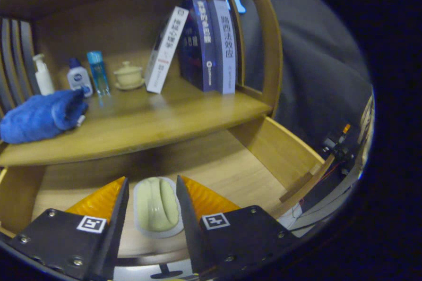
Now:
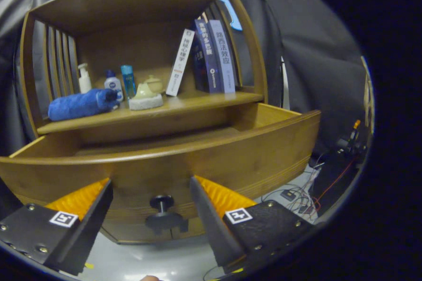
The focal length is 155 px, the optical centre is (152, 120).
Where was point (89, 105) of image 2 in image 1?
[44, 127]
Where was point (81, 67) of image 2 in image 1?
[37, 58]
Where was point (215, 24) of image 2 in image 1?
[220, 6]
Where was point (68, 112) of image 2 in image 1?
[22, 136]
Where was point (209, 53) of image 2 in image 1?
[207, 40]
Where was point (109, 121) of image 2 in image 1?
[78, 157]
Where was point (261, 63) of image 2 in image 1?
[279, 70]
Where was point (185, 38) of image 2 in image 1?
[175, 19]
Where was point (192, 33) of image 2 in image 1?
[185, 12]
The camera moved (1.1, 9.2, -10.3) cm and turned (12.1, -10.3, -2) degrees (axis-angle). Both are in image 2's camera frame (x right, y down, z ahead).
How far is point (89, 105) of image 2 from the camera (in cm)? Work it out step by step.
Match in image 1: (44, 127)
Lens distortion: too large to triangulate
Estimated depth ~ 33.5 cm
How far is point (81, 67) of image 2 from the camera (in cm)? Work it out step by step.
Match in image 1: (37, 58)
Lens distortion: too large to triangulate
Estimated depth ~ 50.3 cm
